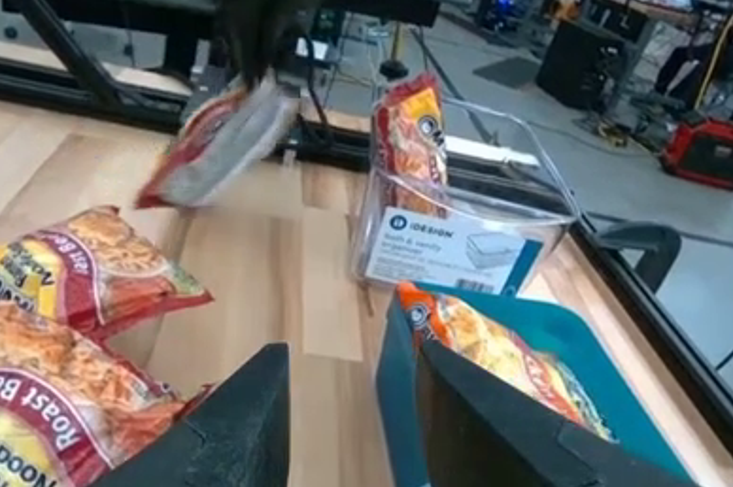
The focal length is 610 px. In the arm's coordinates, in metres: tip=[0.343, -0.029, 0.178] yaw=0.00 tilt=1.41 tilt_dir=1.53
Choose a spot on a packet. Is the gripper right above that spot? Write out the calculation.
Packet: pixel (82, 272)
Where the gripper would land: below the image
Error right in the image: about -0.103 m
Error up in the image: about 0.194 m
Image right, in the arm's axes = (cos(yaw), sin(yaw)) = (cos(0.00), sin(0.00)) = (1.000, 0.000)
Image up, in the arm's axes = (-sin(yaw), cos(yaw)) = (0.000, 1.000)
Move = error right * image right + error up * image up = -0.103 * (1.000, 0.000) + 0.194 * (0.000, 1.000) = (-0.103, 0.194) m
Target = tip + move = (0.343, -0.029) + (-0.103, 0.194) = (0.240, 0.165) m
Distance to move = sqrt((-0.103)^2 + 0.194^2) = 0.220 m
Lined up (within 0.02 m)? 0.220 >= 0.02, so no
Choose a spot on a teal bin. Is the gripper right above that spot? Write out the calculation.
Teal bin: pixel (546, 323)
Where the gripper would land: below the image
Error right in the image: about 0.174 m
Error up in the image: about 0.228 m
Image right, in the arm's axes = (cos(yaw), sin(yaw)) = (cos(0.00), sin(0.00)) = (1.000, 0.000)
Image up, in the arm's axes = (-sin(yaw), cos(yaw)) = (0.000, 1.000)
Move = error right * image right + error up * image up = 0.174 * (1.000, 0.000) + 0.228 * (0.000, 1.000) = (0.174, 0.228) m
Target = tip + move = (0.343, -0.029) + (0.174, 0.228) = (0.517, 0.199) m
Distance to move = sqrt(0.174^2 + 0.228^2) = 0.287 m
Lined up (within 0.02 m)? 0.287 >= 0.02, so no
